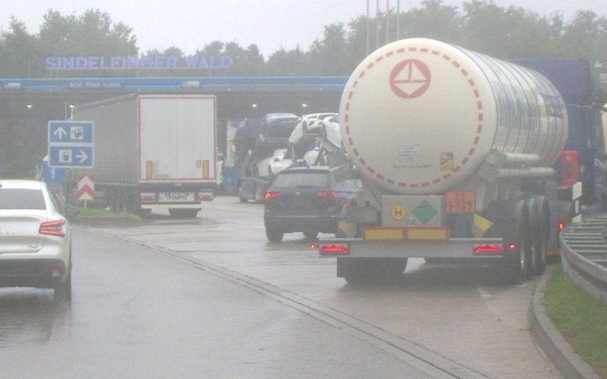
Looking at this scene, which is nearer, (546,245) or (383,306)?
(383,306)

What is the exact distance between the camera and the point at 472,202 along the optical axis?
91.6ft

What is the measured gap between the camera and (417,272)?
28.0 m

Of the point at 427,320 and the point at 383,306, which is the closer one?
the point at 427,320

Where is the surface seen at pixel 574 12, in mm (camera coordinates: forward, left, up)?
(28070, -3482, 2263)

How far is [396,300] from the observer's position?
26053mm

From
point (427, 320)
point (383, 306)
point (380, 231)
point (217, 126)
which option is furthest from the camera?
point (217, 126)

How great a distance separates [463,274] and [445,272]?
233 millimetres

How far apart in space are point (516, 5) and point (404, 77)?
5.55 ft

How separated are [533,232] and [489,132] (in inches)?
71.0

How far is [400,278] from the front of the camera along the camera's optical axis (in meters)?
28.0

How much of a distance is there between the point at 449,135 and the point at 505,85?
98 centimetres

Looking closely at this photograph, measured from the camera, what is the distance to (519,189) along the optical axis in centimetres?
3134

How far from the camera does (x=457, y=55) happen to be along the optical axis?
92.2ft

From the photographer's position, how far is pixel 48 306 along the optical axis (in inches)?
980

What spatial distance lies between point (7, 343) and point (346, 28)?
21.6ft

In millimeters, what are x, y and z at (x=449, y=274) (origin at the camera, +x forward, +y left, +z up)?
(28078, -1888, -1098)

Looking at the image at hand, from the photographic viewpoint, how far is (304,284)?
28.4m

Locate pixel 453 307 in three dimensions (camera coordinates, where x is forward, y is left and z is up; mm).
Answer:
(24851, -1719, -1342)

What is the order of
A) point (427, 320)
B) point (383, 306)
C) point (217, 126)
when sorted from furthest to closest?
point (217, 126)
point (383, 306)
point (427, 320)

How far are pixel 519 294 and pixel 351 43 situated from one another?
3.92 meters

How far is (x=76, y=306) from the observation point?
2485 centimetres

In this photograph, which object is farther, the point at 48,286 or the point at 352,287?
the point at 352,287
